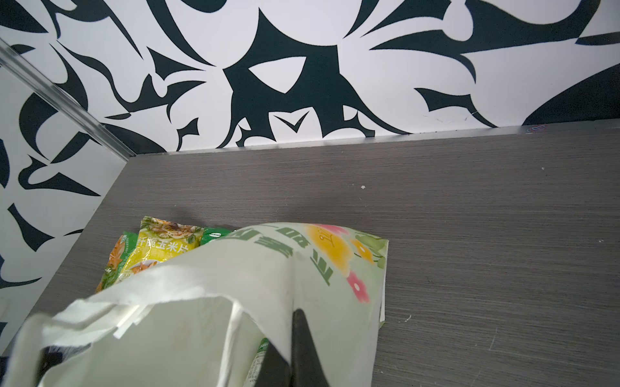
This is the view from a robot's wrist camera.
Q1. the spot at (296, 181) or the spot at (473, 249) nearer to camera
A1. spot at (473, 249)

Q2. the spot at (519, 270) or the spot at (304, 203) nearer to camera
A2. spot at (519, 270)

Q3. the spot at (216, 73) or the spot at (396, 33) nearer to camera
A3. spot at (396, 33)

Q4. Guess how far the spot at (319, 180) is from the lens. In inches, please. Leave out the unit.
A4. 17.8

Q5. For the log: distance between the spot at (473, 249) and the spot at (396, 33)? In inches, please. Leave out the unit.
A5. 12.9

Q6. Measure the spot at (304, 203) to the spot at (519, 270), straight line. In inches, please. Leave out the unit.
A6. 12.8

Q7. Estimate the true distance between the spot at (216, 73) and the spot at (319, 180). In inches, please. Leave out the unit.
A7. 11.7

